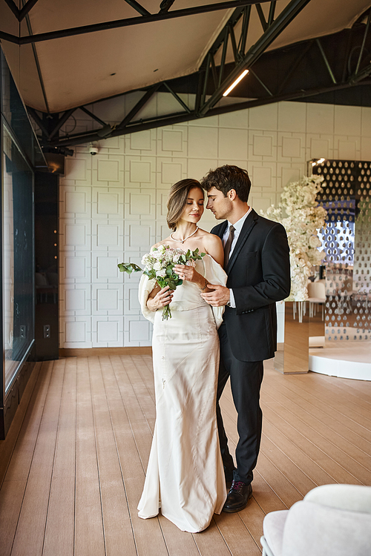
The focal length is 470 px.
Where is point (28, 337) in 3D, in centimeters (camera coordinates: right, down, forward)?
(-215, 82, 642)

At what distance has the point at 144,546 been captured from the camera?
2.42 meters

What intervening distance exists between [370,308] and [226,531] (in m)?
6.09

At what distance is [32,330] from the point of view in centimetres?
691

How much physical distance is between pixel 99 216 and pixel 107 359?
2.25m

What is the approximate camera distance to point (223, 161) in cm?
780

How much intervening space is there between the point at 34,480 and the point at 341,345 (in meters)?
5.40

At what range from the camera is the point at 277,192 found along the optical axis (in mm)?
7953

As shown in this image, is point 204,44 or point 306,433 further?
point 204,44

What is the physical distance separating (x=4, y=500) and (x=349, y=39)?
771cm

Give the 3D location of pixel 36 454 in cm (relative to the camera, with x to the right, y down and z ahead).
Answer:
(-115, 137, 362)

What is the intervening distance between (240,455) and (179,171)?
559 centimetres

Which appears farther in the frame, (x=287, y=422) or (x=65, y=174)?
(x=65, y=174)

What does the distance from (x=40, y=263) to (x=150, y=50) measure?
344 cm

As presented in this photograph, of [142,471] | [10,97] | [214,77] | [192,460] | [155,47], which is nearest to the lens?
[192,460]

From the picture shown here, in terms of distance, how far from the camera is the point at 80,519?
2.68 metres

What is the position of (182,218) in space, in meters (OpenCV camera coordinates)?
(-0.02, -0.35, 2.77)

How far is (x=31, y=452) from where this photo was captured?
3.65 metres

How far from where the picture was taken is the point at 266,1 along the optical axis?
12.2ft

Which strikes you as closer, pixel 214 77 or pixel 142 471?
pixel 142 471

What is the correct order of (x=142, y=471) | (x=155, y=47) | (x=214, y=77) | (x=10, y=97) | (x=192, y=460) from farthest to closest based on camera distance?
(x=214, y=77) → (x=155, y=47) → (x=10, y=97) → (x=142, y=471) → (x=192, y=460)

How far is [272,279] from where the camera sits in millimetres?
2746

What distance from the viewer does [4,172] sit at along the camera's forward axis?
3.99 metres
